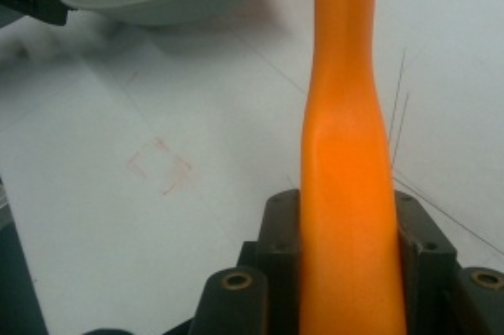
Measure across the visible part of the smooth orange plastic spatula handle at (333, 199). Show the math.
Real size ~ 2.2 cm
Endpoints: (301, 201), (393, 198)
Apparent size = sqrt((393 - 301)**2 + (201 - 198)**2) = 92 px
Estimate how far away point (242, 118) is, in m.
0.244
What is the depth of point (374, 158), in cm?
9.2
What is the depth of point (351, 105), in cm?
9.9
